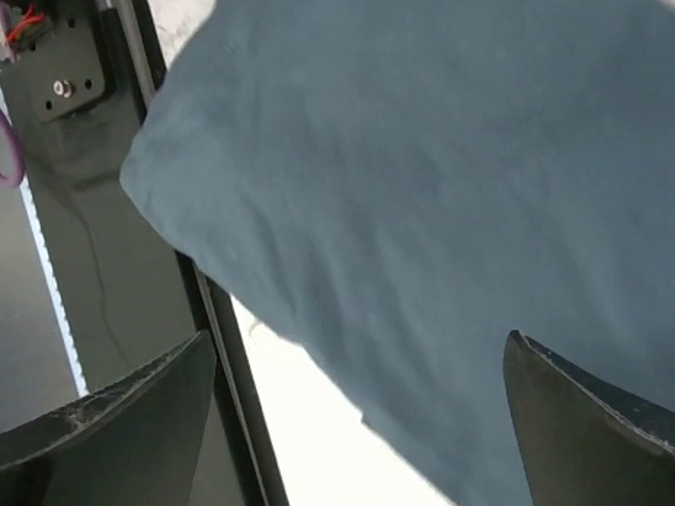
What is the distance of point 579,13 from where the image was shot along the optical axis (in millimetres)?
229

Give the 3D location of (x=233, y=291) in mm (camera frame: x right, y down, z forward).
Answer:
(-58, 22, 324)

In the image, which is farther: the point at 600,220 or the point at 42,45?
the point at 42,45

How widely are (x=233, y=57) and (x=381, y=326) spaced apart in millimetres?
166

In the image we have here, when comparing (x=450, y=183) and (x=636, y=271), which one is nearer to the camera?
(x=636, y=271)

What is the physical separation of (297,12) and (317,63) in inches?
1.16

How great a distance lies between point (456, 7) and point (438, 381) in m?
0.175

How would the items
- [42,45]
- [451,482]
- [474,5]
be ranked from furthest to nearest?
[42,45] → [451,482] → [474,5]

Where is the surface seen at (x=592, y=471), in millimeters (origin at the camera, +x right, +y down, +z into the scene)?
(42, 36, 90)

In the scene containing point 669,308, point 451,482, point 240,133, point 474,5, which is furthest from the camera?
point 240,133

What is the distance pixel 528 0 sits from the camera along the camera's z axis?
23.8cm

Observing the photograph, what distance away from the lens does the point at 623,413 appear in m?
0.090

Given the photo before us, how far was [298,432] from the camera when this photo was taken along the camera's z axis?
0.343 m

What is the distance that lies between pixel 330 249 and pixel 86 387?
9.57 inches

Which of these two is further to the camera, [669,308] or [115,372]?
[115,372]

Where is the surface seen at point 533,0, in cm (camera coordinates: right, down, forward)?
(8.2, -10.6, 23.7)

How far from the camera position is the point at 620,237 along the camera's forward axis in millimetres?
228

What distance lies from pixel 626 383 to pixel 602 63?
133mm

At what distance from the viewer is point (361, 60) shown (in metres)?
0.283

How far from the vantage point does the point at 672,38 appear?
0.711 feet

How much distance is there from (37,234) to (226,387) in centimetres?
18.8

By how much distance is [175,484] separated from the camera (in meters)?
0.119

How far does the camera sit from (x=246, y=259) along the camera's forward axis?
314 millimetres
